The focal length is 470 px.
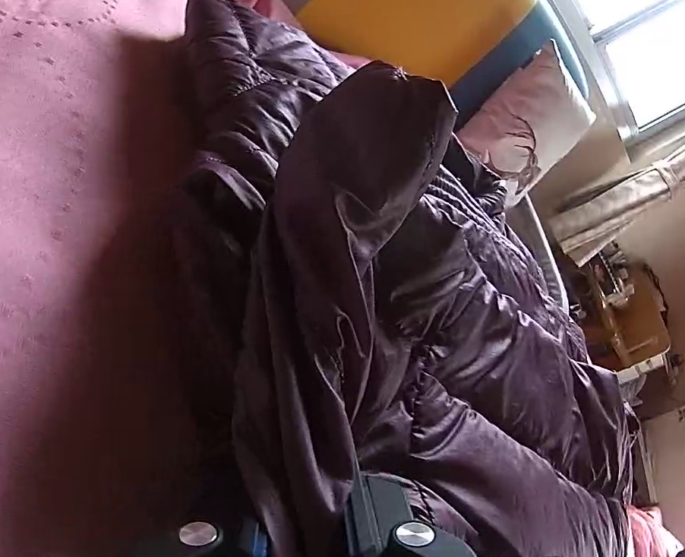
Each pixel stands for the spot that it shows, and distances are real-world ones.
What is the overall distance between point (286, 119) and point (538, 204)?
1.832m

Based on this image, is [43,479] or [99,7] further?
[99,7]

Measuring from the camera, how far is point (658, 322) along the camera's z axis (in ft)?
6.585

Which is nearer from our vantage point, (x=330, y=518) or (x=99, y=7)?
(x=330, y=518)

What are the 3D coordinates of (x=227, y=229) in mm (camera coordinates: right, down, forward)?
(-36, -16, 143)

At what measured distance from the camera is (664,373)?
2511 mm

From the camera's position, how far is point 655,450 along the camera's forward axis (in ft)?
7.808

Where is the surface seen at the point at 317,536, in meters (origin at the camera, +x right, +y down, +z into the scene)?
(-0.005, 0.054, 0.089)

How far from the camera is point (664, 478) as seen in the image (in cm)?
226.4

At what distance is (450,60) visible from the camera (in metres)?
0.967

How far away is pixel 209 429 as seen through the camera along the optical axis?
13.3cm

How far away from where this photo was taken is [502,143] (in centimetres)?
103.1

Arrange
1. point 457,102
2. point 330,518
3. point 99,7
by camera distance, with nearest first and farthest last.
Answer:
point 330,518, point 99,7, point 457,102

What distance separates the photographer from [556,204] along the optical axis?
1.813 meters

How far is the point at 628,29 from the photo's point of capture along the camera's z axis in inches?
49.74

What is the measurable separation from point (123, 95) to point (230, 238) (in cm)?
9.5

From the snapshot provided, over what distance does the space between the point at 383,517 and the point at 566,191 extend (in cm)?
195.8

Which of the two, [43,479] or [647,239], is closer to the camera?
[43,479]

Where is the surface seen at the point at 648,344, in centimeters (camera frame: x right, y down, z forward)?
(156.8, 28.7, 200.7)

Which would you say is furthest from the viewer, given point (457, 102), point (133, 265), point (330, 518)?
point (457, 102)

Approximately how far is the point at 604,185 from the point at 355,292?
198.2 cm

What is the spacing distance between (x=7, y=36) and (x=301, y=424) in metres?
0.188

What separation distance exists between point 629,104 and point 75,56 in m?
1.959
